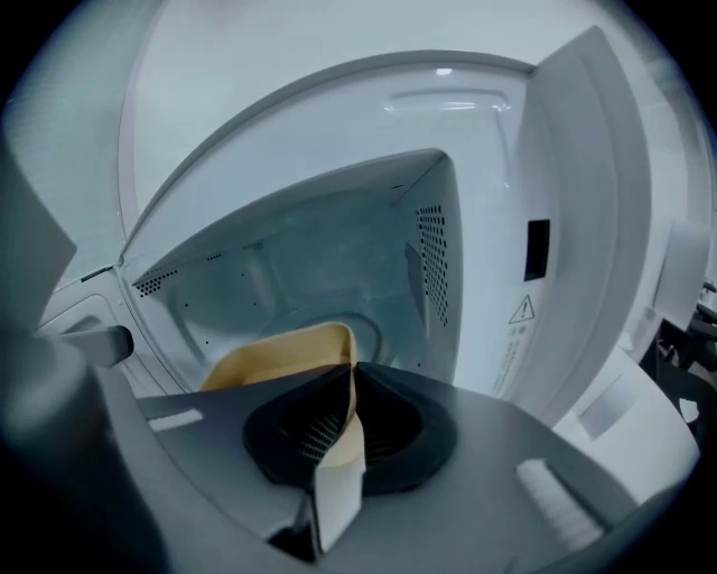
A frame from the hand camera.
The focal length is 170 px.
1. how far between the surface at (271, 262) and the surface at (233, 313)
Approx. 12.9 centimeters.
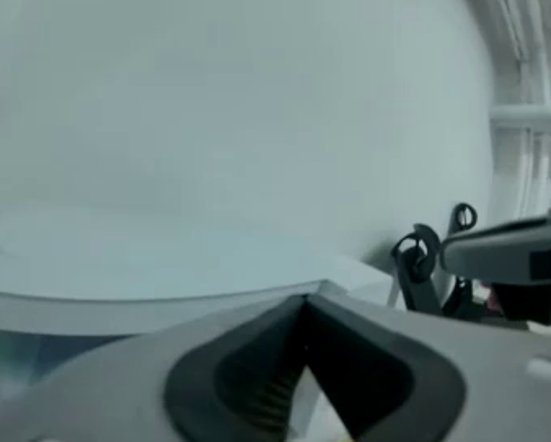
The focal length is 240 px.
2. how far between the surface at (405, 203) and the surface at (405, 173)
Approx. 13.7 centimeters.
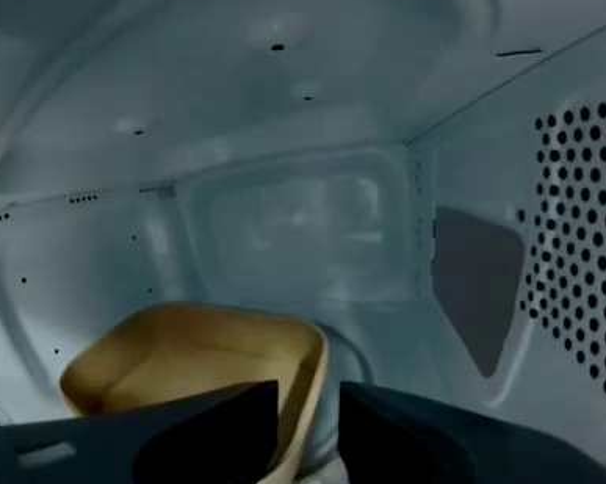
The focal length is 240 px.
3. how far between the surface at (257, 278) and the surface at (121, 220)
Approx. 16.5 centimeters.
